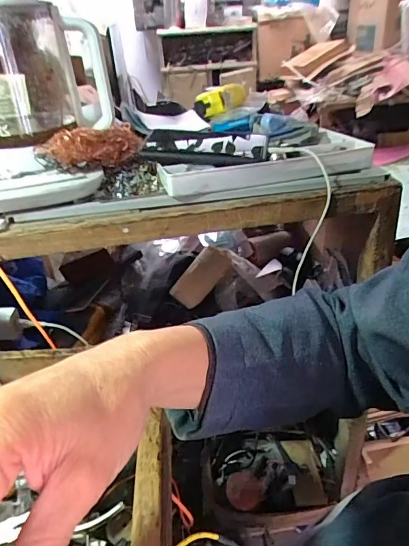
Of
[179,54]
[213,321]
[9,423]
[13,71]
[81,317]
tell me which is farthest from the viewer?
[179,54]

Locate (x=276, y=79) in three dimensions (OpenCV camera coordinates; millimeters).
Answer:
(448, -1194, 2615)

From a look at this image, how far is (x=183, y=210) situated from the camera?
0.50 meters

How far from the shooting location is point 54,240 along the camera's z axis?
49.2 cm

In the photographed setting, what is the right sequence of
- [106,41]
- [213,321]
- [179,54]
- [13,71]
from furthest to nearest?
[179,54], [106,41], [13,71], [213,321]

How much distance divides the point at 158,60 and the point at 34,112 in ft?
5.71

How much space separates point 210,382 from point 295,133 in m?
0.44

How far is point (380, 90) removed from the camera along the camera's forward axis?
2.16m

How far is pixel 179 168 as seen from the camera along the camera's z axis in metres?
0.52

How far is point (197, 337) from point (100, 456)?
0.10 m

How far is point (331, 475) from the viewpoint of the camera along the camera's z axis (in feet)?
2.72

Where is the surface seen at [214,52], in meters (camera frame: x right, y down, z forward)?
(0.060, -1.337, 2.566)

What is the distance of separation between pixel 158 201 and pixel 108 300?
0.43 metres

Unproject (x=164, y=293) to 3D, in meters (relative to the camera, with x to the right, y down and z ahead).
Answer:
(-0.082, 0.041, 0.871)

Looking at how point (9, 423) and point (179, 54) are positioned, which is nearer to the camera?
point (9, 423)

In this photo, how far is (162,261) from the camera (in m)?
0.92

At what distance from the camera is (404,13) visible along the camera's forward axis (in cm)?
234.3

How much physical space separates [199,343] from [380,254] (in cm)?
37.7

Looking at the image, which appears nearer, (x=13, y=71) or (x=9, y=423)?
(x=9, y=423)

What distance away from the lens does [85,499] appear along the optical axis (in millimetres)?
189

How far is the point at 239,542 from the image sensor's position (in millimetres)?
896

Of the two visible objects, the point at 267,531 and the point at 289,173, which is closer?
the point at 289,173

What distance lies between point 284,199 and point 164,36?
204.3 centimetres
